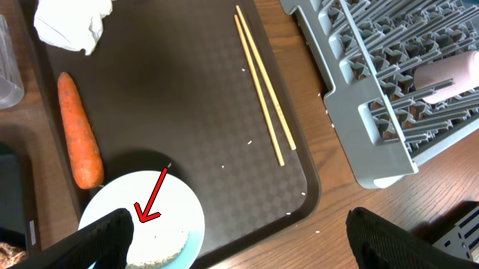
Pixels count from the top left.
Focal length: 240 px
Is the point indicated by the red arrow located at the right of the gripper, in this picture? no
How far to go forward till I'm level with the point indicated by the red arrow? 5.2 inches
